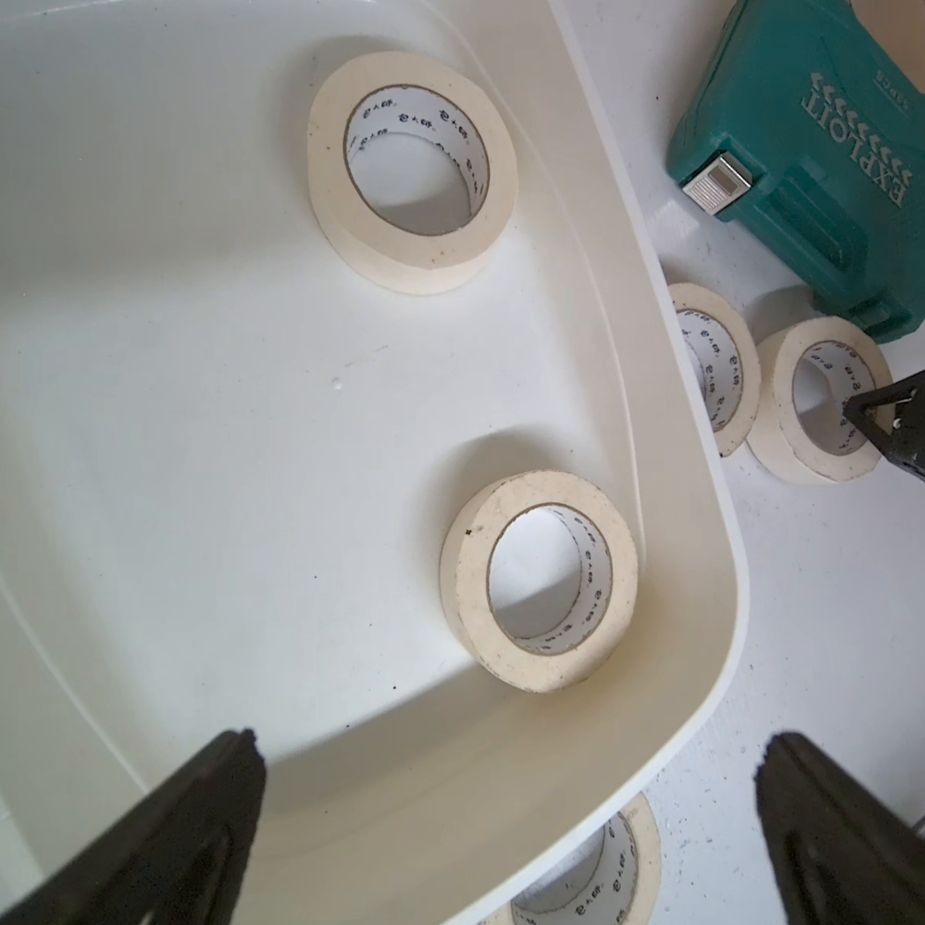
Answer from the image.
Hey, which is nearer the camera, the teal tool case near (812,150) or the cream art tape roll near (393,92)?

The cream art tape roll.

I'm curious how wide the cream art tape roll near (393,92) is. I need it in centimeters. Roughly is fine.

Around 11 cm.

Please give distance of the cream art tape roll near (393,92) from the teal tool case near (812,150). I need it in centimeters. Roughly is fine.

Around 30 cm.

